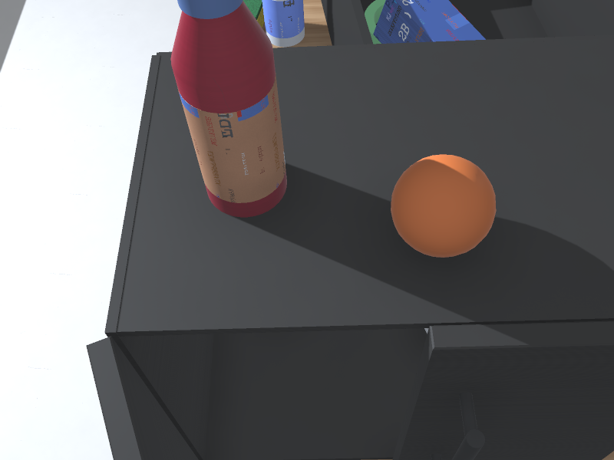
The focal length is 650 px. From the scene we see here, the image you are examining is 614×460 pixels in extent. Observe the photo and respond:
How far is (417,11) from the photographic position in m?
0.761

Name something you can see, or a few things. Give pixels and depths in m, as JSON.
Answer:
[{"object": "ball", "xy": [443, 205], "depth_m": 0.333}]

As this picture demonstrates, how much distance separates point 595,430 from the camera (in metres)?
0.475

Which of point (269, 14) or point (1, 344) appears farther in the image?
point (1, 344)

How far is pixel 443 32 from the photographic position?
29.64 inches

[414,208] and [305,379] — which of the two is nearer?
[414,208]

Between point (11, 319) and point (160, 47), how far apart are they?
108.3 cm

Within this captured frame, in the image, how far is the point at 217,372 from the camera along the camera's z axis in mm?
643

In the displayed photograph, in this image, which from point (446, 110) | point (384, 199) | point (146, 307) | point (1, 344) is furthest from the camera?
point (1, 344)

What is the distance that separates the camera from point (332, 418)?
2.013 feet

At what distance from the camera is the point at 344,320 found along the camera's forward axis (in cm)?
35.6

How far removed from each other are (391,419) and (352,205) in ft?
0.955

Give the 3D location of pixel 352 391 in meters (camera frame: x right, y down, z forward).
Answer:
(0.044, 0.155, 0.627)

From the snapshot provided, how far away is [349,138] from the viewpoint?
1.403 ft

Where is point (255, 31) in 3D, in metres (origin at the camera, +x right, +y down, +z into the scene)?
(-0.024, -0.093, 0.306)

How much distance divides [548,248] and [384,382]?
11.63 inches

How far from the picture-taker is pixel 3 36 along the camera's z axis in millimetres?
2381

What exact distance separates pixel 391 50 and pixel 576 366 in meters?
0.247
